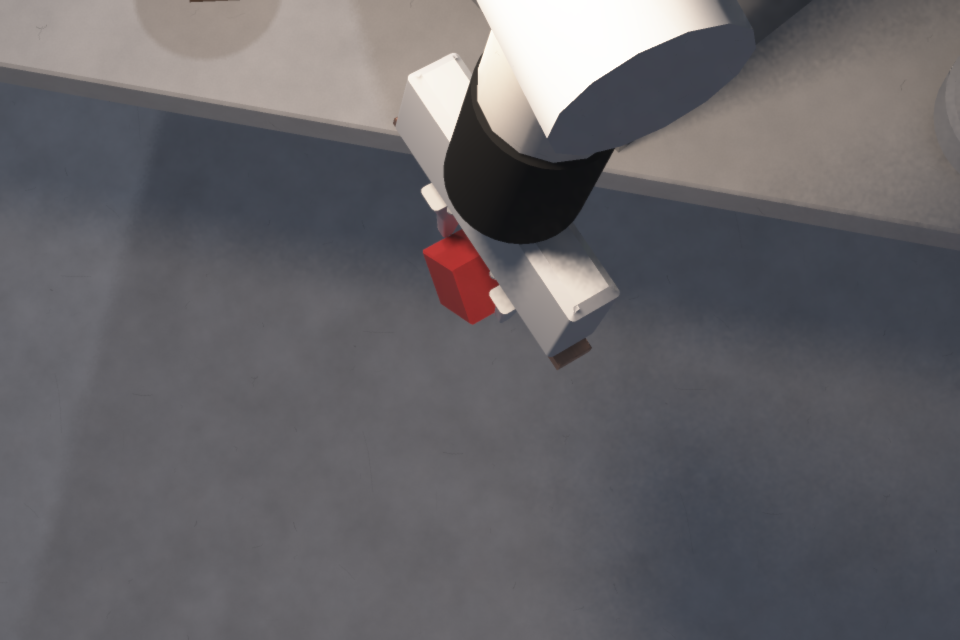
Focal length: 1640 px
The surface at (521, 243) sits 2 feet from the camera.
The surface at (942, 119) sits 3 feet from the camera.
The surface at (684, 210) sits 5 feet from the camera.
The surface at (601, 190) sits 5 feet from the camera.
